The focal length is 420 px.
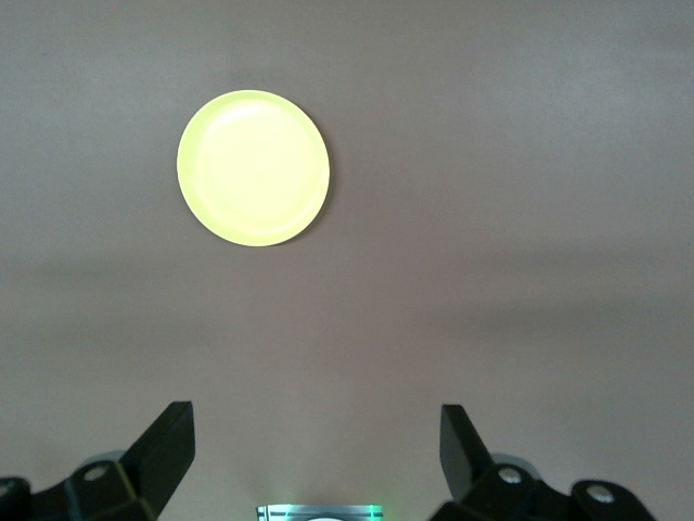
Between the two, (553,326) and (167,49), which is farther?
(553,326)

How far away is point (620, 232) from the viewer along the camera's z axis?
0.531m

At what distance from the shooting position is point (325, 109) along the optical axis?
0.505 m

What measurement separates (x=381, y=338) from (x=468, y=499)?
48.0 centimetres

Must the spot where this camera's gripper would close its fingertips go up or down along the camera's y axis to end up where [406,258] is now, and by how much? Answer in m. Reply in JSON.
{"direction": "up", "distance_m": 0.064}

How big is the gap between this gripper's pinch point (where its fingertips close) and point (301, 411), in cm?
47.0

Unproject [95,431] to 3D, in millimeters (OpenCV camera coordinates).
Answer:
(-379, 253, 621)

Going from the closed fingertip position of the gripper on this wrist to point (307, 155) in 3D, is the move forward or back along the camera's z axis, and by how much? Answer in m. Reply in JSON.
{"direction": "forward", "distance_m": 0.350}

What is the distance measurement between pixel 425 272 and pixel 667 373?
1.215 feet

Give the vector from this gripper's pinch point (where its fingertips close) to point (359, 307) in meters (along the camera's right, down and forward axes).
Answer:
(0.024, 0.001, 0.400)

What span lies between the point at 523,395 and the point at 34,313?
69.3 cm

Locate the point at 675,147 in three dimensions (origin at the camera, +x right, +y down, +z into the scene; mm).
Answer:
(395, -140, 504)

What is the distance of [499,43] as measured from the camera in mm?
483

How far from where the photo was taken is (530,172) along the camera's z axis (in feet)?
1.693

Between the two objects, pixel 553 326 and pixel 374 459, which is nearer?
pixel 553 326

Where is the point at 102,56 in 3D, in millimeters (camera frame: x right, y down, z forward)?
(-295, -245, 496)

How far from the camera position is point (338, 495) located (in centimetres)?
63.6

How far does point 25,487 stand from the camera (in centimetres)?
11.1

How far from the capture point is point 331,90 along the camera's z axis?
0.499 m

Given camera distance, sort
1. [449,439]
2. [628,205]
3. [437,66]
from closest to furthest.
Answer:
[449,439]
[437,66]
[628,205]

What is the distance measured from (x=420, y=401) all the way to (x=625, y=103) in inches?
18.06

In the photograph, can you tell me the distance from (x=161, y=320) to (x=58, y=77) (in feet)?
1.069

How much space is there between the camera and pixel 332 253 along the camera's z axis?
1.795ft

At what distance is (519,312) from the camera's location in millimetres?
559

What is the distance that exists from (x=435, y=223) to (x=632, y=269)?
0.267 m

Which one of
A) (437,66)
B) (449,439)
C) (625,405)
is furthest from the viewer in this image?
(625,405)

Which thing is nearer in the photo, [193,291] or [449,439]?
[449,439]
